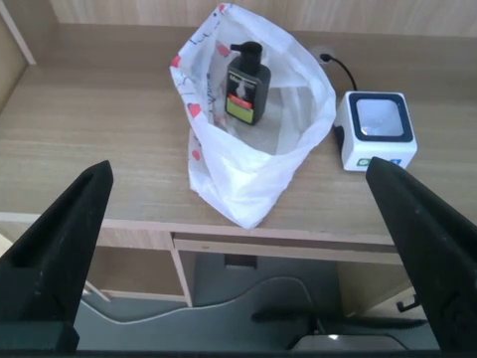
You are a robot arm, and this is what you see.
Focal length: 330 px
The range from the camera to the bottle @ (248,74) is 47.9 cm.
The range from the camera to the bag @ (245,158) is 37.7 cm.
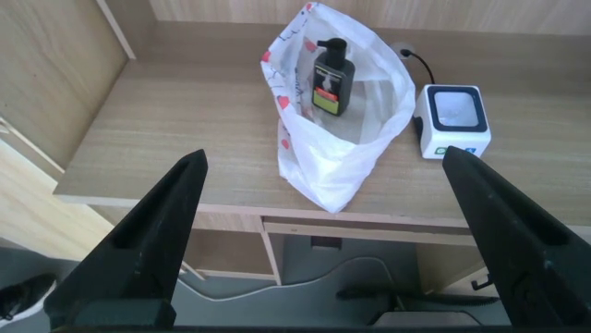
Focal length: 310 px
The range from the camera to the bag @ (331,146) is 37.5 cm.
The range from the camera to the small dark bottle @ (333,67) is 47.8 cm.
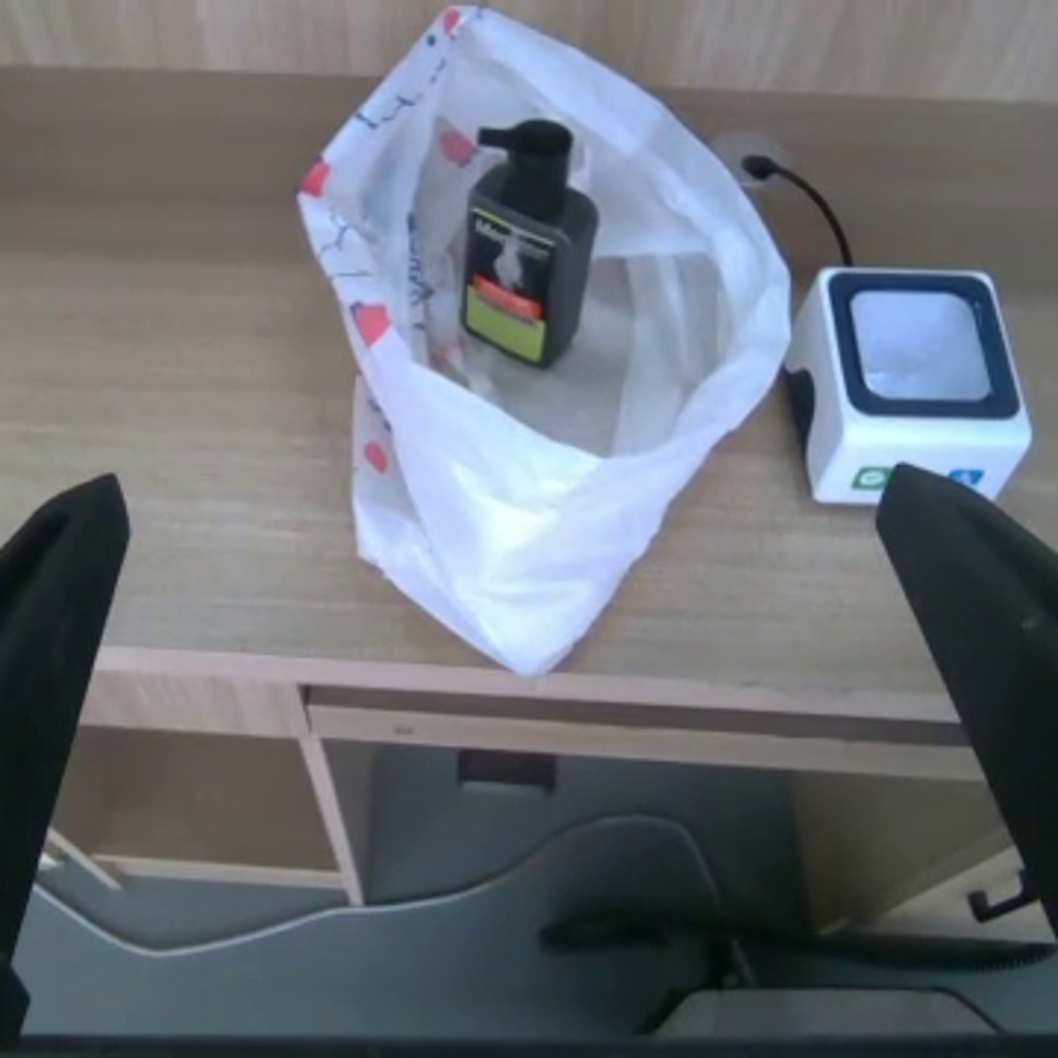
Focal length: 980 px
The range from the camera to the bag @ (530,465) is 37.4 cm.
The range from the camera to the bottle @ (530,216) is 47.7 cm.
